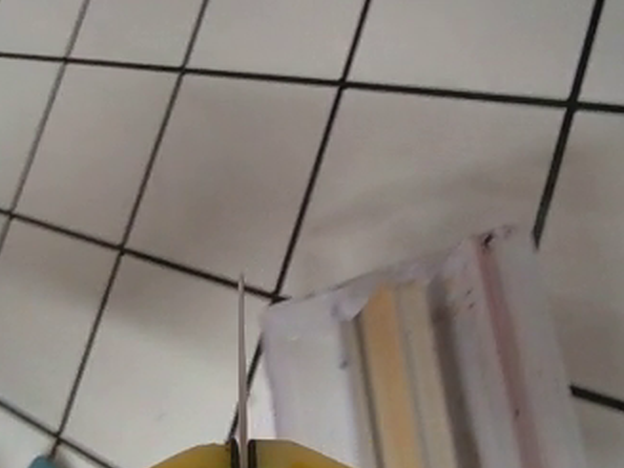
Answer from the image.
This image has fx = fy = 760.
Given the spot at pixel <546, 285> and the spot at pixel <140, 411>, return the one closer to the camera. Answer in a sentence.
It looks like the spot at pixel <546, 285> is nearer.
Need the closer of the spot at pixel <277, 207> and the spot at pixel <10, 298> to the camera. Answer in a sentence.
The spot at pixel <277, 207> is in front.
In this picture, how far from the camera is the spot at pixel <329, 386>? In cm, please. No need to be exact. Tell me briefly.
29 centimetres.
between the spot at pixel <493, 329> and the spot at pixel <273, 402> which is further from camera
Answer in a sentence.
The spot at pixel <273, 402> is farther.
